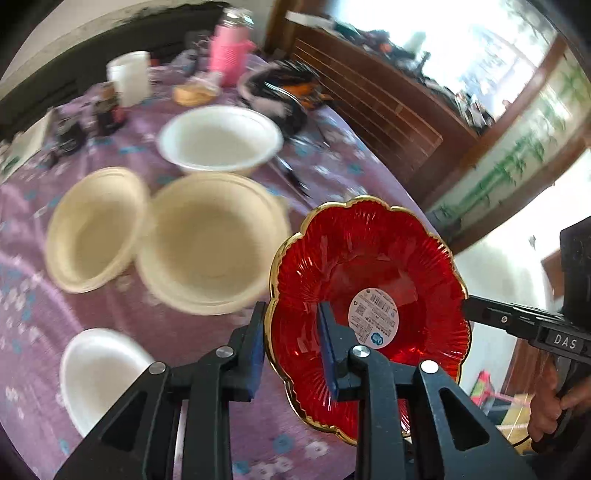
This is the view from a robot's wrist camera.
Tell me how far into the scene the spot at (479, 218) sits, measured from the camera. 775 millimeters
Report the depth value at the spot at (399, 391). 63 millimeters
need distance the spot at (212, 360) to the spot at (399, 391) 68 millimeters
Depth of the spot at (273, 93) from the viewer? 337 millimeters
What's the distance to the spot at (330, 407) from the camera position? 98 millimeters
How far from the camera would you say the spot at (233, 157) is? 297 millimeters
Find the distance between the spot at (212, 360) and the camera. 70 millimeters
